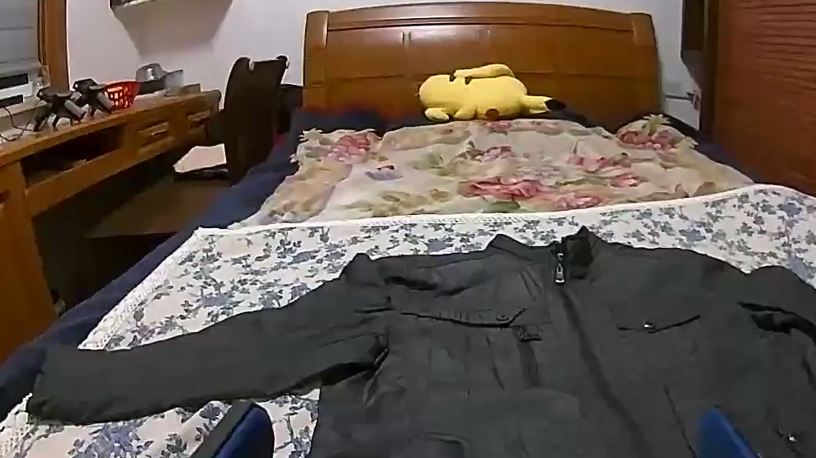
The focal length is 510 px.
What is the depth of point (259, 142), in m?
1.435
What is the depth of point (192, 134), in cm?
167.3
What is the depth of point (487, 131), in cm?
164.9
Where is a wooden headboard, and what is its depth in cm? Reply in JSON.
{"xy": [478, 42], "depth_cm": 185.3}
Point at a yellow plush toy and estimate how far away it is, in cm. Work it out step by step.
Location: (478, 91)
Opposite edges: (418, 98), (527, 89)
Span in pixels = √((527 - 418)² + (98 - 89)²) = 109 px
Real span ≈ 39.3 cm
Distance = focal length · real span / span in pixels = 510 · 39.3 / 109 = 183.9 cm
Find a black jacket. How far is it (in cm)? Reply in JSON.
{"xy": [537, 455], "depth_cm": 37.5}
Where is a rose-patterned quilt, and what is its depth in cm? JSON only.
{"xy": [487, 166], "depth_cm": 138.0}
